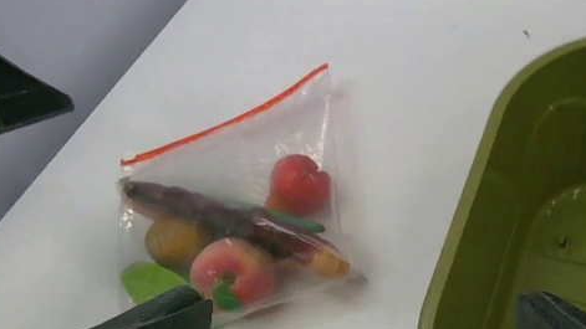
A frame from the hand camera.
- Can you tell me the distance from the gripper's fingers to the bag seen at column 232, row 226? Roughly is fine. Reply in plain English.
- 358 millimeters from the fingertips.
